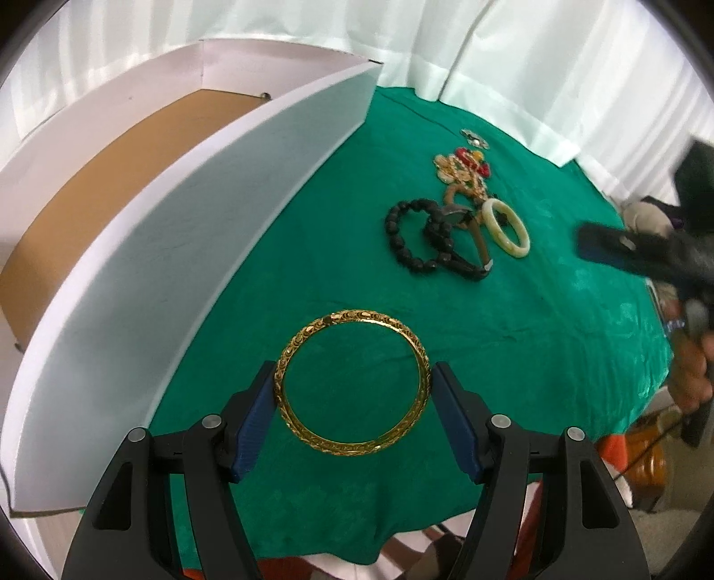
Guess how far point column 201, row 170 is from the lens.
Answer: 0.096 metres
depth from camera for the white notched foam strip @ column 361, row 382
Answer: I can't see the white notched foam strip here.
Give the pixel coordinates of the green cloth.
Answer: column 513, row 339
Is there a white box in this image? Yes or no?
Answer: yes
